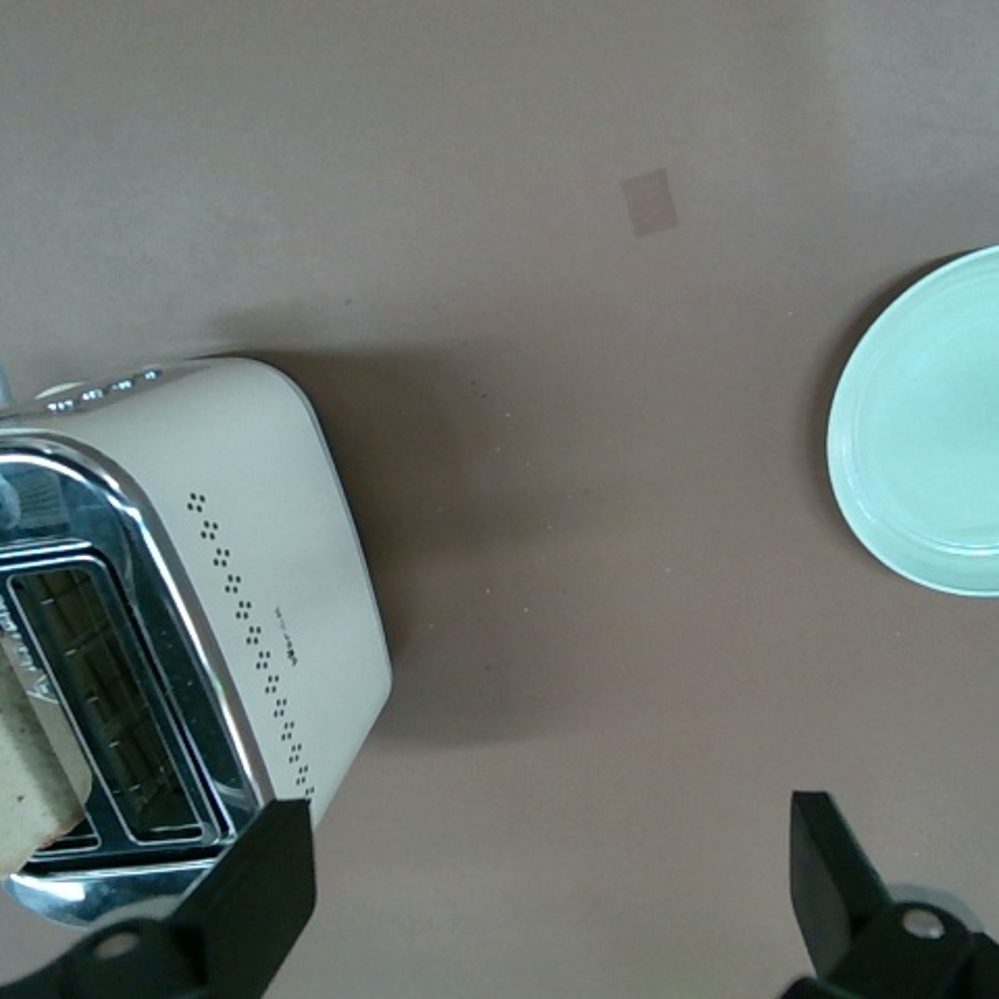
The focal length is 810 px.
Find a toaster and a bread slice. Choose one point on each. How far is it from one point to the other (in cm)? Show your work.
Toaster: at (146, 529), depth ≈ 31.3 cm
Bread slice: at (7, 796), depth ≈ 34.2 cm
Difference across the image ≈ 13.8 cm
Depth difference = 34.2 - 31.3 = 2.9 cm
Distance = √(difference across the image² + depth difference²) = √(13.8² + 2.9²) = 14.1 cm
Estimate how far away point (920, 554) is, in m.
0.471
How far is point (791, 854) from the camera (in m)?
0.146
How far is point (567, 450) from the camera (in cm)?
47.8
